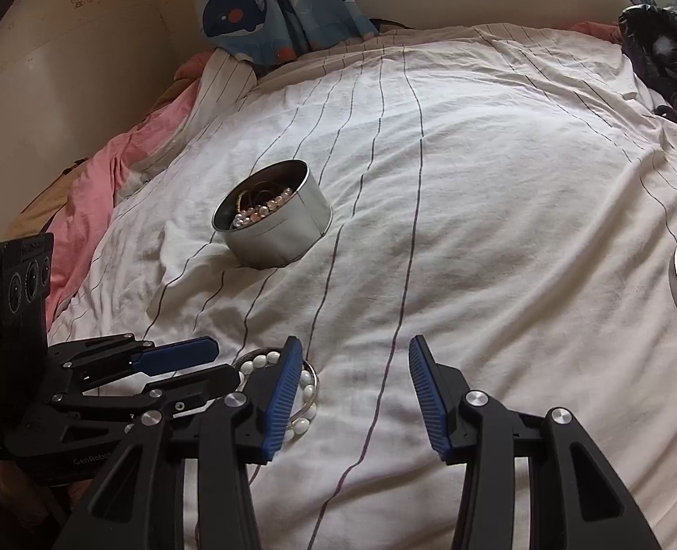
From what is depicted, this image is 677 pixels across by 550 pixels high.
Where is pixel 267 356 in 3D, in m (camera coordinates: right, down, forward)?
(-0.046, 0.053, 0.180)

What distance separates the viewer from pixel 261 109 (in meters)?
0.607

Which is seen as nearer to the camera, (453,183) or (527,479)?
(527,479)

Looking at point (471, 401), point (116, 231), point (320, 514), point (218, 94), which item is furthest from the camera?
point (218, 94)

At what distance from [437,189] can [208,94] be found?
71.7 cm

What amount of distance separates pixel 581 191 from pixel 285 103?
613 mm

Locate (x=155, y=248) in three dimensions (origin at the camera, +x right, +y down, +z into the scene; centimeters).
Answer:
(-21.3, -3.0, 29.0)

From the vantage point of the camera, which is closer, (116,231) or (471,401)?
(471,401)

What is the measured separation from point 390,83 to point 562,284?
0.513 metres

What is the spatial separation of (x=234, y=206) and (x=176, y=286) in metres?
0.094

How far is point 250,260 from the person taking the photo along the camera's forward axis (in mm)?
232

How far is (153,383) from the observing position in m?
0.120

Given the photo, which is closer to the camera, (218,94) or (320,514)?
(320,514)

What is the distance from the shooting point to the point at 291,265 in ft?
0.723

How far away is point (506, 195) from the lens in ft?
0.588

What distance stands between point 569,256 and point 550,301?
3.7 centimetres

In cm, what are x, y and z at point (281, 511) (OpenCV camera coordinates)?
(-2.8, 10.8, 9.9)

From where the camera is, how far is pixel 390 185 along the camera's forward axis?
9.18 inches

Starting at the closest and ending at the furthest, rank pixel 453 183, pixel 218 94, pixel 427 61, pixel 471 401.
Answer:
pixel 471 401 → pixel 453 183 → pixel 427 61 → pixel 218 94

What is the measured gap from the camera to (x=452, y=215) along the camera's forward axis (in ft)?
0.602

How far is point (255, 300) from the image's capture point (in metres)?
0.204

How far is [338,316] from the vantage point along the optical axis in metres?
0.178

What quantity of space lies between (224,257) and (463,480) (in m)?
0.251
